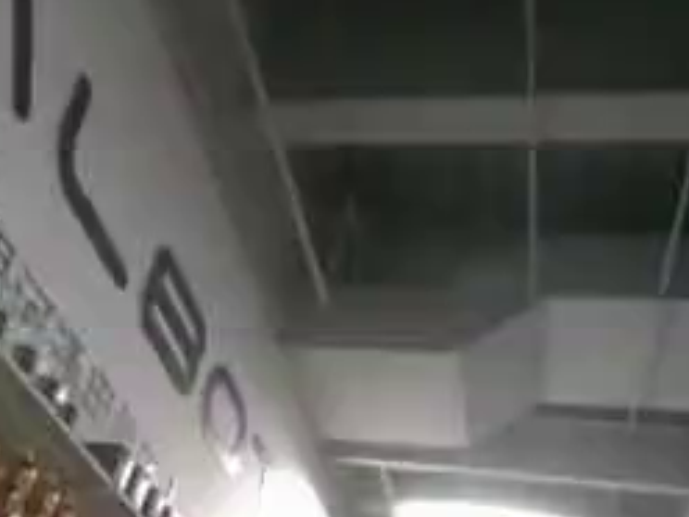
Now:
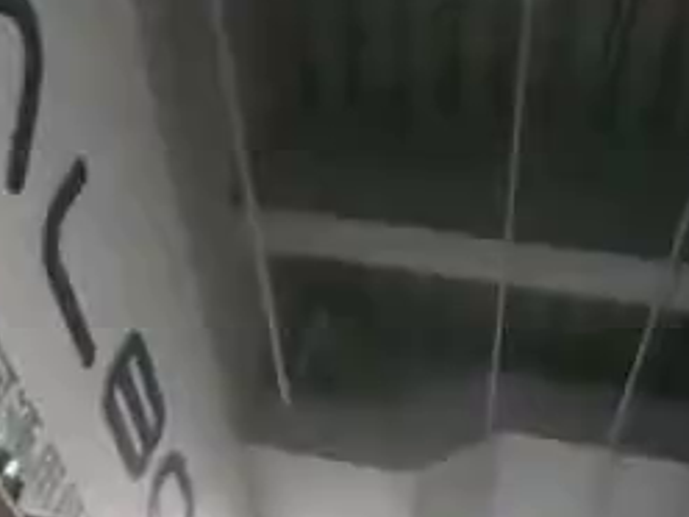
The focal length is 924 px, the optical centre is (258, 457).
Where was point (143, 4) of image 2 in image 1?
out of view
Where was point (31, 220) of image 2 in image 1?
[44, 145]
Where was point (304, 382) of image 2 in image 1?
[339, 274]
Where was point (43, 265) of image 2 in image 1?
[61, 189]
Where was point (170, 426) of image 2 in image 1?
[212, 337]
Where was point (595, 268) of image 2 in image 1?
[628, 109]
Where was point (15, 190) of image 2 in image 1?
[22, 115]
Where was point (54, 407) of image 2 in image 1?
[94, 331]
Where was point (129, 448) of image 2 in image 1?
[174, 364]
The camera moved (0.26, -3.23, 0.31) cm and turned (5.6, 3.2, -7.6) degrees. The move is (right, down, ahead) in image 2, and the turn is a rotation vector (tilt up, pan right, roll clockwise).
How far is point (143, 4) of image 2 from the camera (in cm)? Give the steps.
In image 1: out of view, so can't triangulate
Depth by eye ≈ 296.5 cm
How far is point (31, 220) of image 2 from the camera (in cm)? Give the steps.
In image 1: (44, 145)
Lens distortion: small
Without the rotation = (44, 145) rotated by (-5.6, -3.2, 7.6) degrees = (33, 211)
Parallax in y = 211 − 220 = -9 px, too small to triangulate
Depth by eye ≈ 268.9 cm
